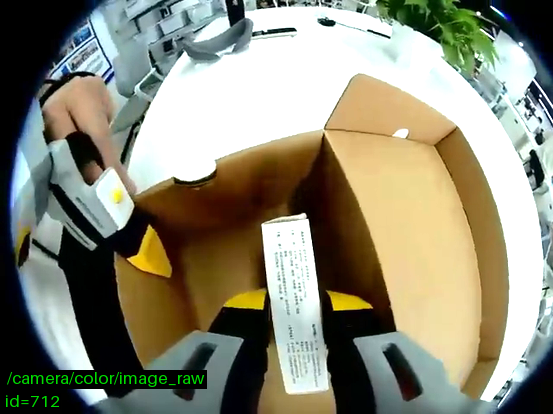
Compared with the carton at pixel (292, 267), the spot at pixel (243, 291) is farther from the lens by 5 centimeters.
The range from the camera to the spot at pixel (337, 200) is 10 centimeters.
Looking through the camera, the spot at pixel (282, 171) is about 11 centimeters away.
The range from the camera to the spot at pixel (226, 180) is 10 centimeters.
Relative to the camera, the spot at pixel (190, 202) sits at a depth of 11 centimeters.
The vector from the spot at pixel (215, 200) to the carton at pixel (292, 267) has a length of 7 centimeters.
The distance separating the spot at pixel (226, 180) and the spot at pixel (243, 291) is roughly 10 centimeters.
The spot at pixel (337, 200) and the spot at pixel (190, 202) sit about 9 centimeters from each other.
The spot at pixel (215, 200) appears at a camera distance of 12 centimeters.
